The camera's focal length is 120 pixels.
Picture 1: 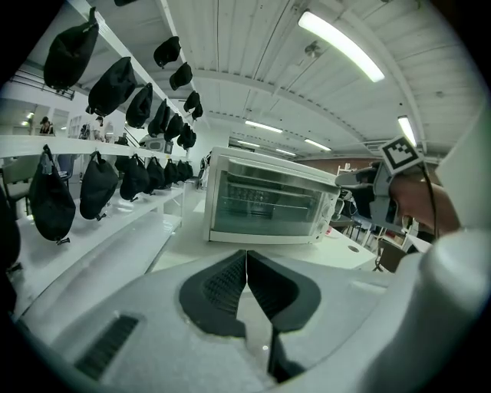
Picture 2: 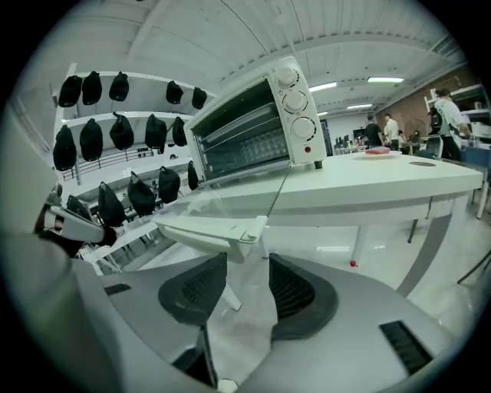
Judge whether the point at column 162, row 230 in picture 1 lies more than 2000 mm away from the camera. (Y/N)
N.
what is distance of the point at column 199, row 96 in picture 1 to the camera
I'd say 1009 mm.
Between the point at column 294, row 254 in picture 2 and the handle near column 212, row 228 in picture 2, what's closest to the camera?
The handle near column 212, row 228 in picture 2 is closer to the camera.
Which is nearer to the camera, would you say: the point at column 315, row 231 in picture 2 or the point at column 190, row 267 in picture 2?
Looks like the point at column 190, row 267 in picture 2.
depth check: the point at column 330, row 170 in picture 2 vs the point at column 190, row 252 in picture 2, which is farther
I think the point at column 190, row 252 in picture 2.
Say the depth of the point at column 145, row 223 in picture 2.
Maybe 617 mm.
